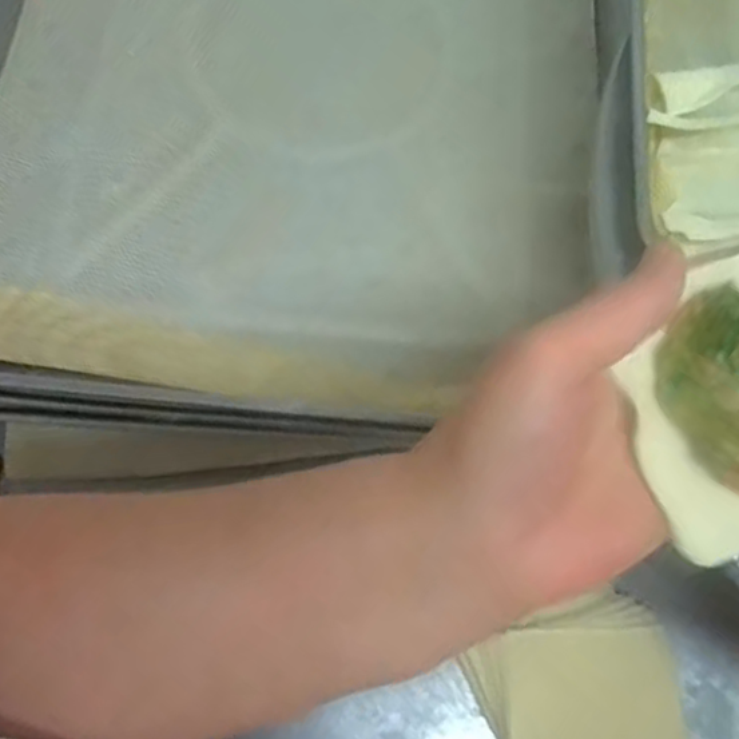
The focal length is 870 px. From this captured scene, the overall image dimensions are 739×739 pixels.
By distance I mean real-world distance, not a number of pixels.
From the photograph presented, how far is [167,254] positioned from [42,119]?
0.405ft

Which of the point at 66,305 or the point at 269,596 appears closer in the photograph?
the point at 269,596

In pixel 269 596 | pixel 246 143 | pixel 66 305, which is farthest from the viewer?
pixel 246 143

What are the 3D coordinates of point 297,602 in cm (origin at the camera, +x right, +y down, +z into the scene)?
(-2.2, 7.1, 27.2)

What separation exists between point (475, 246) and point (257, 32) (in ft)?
0.729

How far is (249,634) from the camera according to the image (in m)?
0.276

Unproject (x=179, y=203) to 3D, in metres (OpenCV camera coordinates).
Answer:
(-0.118, -0.104, 0.537)

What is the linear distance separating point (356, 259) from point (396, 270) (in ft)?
0.085

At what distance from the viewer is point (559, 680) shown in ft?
1.574

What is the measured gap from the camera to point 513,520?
0.268 metres

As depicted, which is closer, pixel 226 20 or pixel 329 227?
pixel 329 227

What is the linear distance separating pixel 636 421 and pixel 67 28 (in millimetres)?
469

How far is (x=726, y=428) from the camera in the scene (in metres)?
0.281

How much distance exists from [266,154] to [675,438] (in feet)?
1.176

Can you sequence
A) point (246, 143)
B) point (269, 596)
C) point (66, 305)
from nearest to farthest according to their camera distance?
point (269, 596), point (66, 305), point (246, 143)

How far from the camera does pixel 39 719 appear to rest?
0.280 m

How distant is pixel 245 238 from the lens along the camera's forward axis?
21.15 inches

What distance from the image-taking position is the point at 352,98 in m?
0.583

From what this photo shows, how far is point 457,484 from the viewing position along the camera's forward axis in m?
0.266

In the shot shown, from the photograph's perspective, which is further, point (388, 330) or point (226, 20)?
point (226, 20)

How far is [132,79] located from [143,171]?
74 mm

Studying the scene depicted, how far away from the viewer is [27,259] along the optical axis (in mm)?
514

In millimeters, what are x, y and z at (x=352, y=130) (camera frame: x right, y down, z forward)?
(-12, -162, 575)
